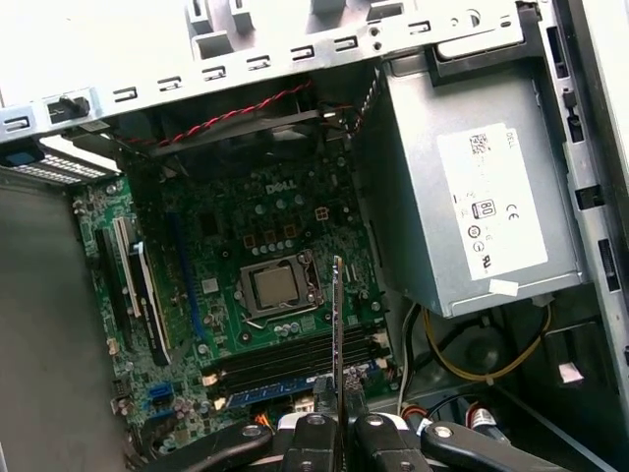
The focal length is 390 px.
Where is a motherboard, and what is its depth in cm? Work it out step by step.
Position in the image: (212, 269)
Opposite edges: (102, 316), (373, 264)
Size in the image = sqrt((373 - 102)^2 + (316 - 264)^2) = 276 px
Physical size ≈ 24.4 cm
Distance from the camera = focal length * physical size / size in the image = 390 * 24.4 / 276 = 34.5 cm
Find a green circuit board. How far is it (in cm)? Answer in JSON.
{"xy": [285, 210], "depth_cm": 34.5}
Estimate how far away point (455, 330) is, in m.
0.357
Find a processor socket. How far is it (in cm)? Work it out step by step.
Position in the image: (280, 287)
Opposite edges: (243, 298), (318, 277)
Size in the image = sqrt((318 - 243)^2 + (298 - 277)^2) = 78 px
Physical size ≈ 6.8 cm
Distance from the camera = focal length * physical size / size in the image = 390 * 6.8 / 78 = 34.0 cm
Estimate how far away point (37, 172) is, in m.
0.283
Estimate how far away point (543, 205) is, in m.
0.206
